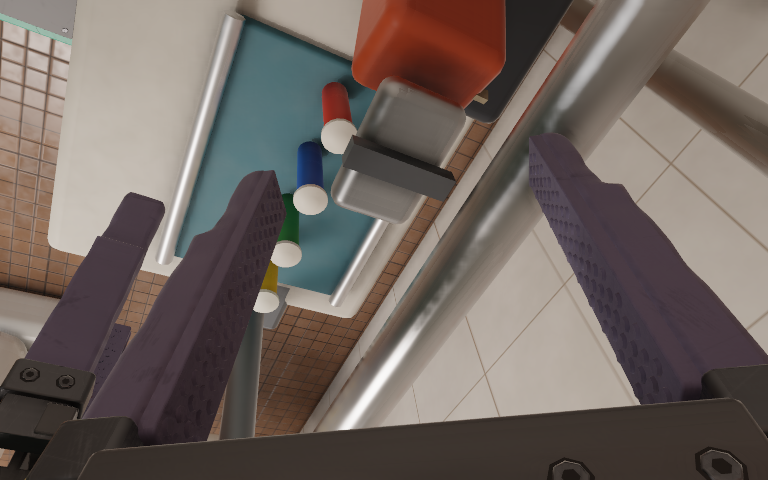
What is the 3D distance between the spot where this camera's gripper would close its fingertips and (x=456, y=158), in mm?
1388

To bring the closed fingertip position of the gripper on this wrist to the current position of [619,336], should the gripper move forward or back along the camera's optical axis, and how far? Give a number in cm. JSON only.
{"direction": "back", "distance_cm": 7.0}

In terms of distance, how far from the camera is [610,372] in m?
0.875

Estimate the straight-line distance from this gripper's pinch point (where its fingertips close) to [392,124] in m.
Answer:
0.102

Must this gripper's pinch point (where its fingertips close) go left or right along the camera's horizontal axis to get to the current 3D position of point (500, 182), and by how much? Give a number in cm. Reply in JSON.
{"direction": "right", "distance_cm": 3.6}

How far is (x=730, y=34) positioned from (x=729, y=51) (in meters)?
0.032

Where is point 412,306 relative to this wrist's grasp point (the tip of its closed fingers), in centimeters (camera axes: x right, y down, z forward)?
(0.6, 4.9, 5.2)

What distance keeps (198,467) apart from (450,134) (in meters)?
0.230

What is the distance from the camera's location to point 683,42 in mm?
930

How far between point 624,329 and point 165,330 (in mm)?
88

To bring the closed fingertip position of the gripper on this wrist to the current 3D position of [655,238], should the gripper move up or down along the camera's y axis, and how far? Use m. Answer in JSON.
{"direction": "down", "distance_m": 0.020}

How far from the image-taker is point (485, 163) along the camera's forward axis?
1.460 meters

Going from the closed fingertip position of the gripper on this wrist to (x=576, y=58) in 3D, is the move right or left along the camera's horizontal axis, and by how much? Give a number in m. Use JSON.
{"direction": "right", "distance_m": 0.055}

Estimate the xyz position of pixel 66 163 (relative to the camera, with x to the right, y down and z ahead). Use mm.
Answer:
(-333, -80, 537)

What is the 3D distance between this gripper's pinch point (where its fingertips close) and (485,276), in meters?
0.060

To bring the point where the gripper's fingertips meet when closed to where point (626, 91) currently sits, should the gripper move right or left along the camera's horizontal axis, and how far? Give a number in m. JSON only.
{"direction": "right", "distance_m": 0.070}

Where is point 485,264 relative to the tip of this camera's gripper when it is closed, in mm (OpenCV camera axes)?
(33, 30, 31)

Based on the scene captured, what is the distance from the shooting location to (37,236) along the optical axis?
151.0 cm

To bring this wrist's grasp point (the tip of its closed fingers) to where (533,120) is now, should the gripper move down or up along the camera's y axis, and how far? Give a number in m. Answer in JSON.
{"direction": "up", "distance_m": 0.020}

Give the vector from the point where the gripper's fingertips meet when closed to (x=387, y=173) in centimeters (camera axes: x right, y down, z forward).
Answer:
(-0.4, -1.4, 10.0)
